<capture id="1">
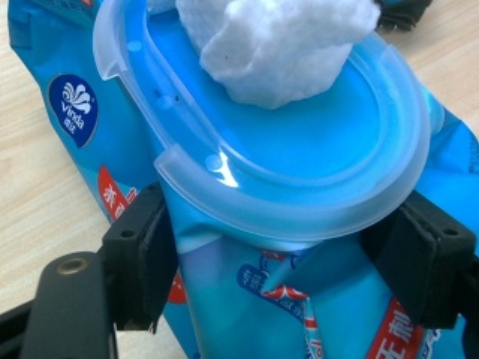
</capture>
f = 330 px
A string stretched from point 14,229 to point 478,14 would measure twenty-eight centimetres.
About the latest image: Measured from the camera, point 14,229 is fifteen centimetres away.
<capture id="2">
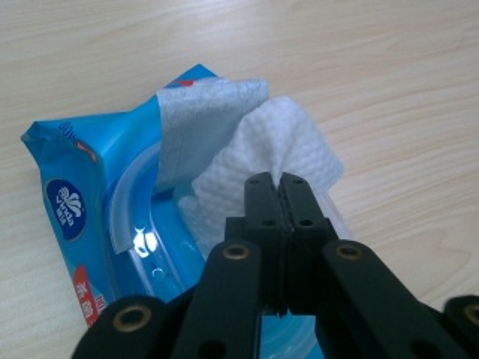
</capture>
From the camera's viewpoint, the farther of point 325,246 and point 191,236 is point 191,236.
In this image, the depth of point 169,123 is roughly ten centimetres.
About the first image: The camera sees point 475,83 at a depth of seventeen centimetres.
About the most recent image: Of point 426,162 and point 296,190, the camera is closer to point 296,190.
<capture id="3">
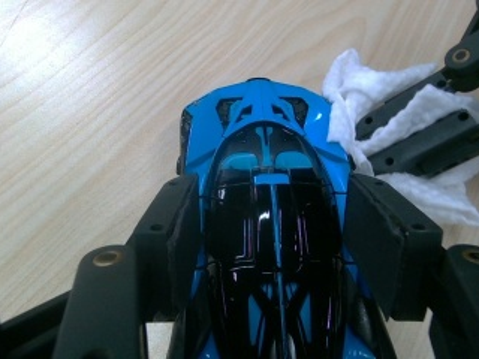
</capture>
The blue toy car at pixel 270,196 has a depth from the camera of ten centimetres.
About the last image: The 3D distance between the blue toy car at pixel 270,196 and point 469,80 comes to nine centimetres.
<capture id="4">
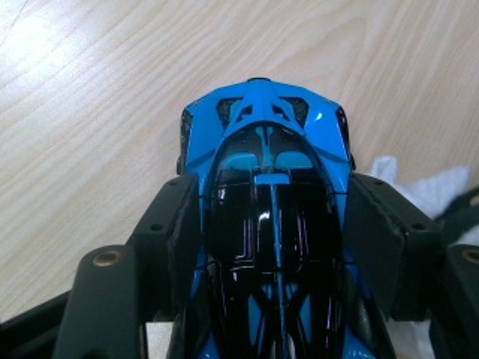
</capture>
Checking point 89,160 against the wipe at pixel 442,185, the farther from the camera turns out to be point 89,160.
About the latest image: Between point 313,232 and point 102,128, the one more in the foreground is point 313,232.
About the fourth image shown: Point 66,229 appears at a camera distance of thirteen centimetres.
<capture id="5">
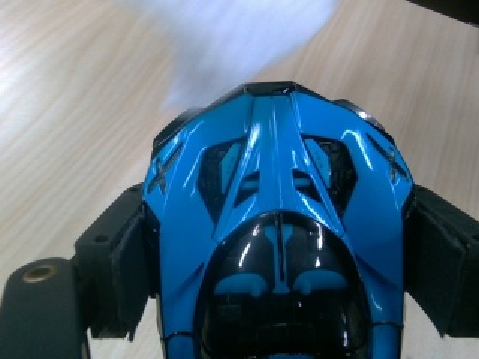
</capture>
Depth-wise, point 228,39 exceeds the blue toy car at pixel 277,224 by nineteen centimetres.
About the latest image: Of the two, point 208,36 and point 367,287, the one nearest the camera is point 367,287.
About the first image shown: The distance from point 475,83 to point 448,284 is fifteen centimetres.
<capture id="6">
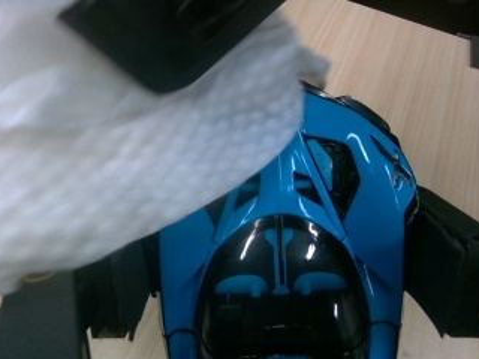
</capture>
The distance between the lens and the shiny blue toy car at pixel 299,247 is seven centimetres.
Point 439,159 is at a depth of twenty-three centimetres.
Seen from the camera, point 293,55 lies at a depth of seven centimetres.
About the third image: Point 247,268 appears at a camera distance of nine centimetres.
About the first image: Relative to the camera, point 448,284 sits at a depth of seven centimetres.
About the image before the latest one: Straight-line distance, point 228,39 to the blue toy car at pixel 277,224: twenty-three centimetres.
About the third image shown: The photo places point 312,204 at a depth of nine centimetres.
